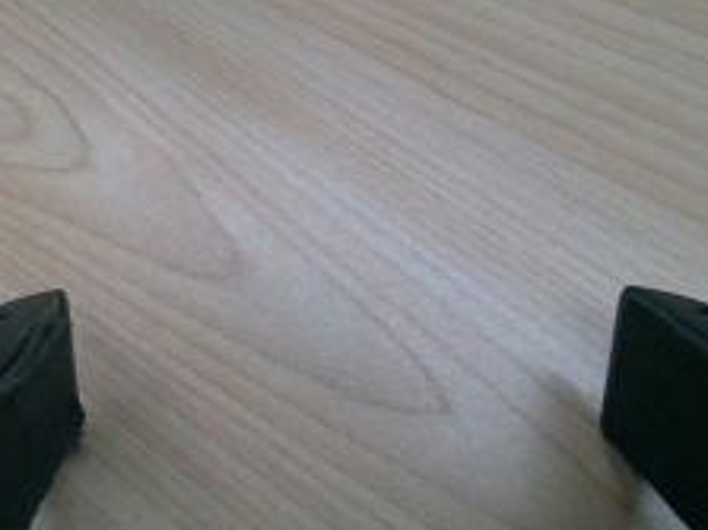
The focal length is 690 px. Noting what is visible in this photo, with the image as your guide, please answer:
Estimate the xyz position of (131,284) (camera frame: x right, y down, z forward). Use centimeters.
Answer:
(-3.7, 0.3, 11.1)

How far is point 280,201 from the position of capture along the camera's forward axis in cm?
12.2

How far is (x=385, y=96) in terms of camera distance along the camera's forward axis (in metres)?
0.136

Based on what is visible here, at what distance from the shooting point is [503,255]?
0.121 meters

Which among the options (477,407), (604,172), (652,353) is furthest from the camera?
(604,172)

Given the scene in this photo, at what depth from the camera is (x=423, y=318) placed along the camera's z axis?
11.4 cm

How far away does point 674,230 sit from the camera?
0.418 ft

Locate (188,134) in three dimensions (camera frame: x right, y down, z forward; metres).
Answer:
(-0.031, -0.024, 0.127)

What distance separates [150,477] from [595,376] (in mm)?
70

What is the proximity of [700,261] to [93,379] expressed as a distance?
4.07 inches

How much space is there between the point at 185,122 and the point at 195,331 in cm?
4.3

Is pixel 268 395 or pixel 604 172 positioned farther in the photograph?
pixel 604 172

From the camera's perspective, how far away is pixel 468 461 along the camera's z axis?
0.337ft

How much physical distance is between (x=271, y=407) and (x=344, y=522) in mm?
20

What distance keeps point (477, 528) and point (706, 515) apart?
0.031 metres

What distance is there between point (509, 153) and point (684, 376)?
62 mm

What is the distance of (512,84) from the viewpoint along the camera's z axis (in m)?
0.141

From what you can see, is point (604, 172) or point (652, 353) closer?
point (652, 353)

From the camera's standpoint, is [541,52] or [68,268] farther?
[541,52]

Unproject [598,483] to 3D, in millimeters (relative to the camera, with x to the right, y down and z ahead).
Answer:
(35, 32, 103)

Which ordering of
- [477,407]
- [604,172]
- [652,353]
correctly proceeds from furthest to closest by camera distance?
[604,172] → [477,407] → [652,353]

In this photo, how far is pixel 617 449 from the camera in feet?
0.347

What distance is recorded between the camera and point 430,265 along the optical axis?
119mm
